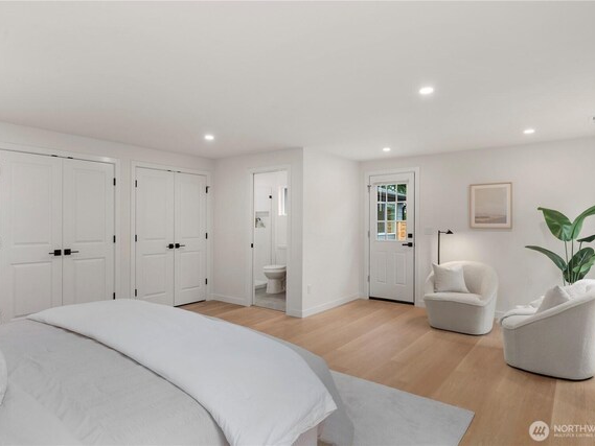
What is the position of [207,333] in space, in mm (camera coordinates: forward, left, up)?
(1905, 493, -606)

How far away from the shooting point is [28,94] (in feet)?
9.30

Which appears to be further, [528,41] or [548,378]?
[548,378]

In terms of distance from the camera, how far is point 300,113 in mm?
3337

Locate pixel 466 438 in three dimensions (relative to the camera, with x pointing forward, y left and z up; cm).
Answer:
(216, -103, -132)

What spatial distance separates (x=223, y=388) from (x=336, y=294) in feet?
13.7

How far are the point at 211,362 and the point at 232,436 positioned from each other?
1.14ft

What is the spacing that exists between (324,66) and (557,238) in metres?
3.56

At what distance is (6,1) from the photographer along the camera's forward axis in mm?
1638

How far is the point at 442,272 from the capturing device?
442 cm

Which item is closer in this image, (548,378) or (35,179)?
(548,378)

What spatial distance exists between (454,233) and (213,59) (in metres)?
4.19

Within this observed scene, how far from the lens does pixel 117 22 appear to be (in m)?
1.81

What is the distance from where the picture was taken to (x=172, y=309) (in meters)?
2.44

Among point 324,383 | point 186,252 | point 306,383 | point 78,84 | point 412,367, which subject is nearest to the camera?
point 306,383

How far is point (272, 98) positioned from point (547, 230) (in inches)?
150

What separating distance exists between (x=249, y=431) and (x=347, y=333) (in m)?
2.98

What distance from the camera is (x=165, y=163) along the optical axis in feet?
16.9

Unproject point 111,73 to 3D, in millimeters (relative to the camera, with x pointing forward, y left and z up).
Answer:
(2439, 1310, 1051)

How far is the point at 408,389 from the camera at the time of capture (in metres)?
2.78

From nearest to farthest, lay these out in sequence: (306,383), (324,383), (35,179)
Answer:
(306,383) < (324,383) < (35,179)

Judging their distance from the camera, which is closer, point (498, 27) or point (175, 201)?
point (498, 27)

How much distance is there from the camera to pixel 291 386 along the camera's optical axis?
5.21ft
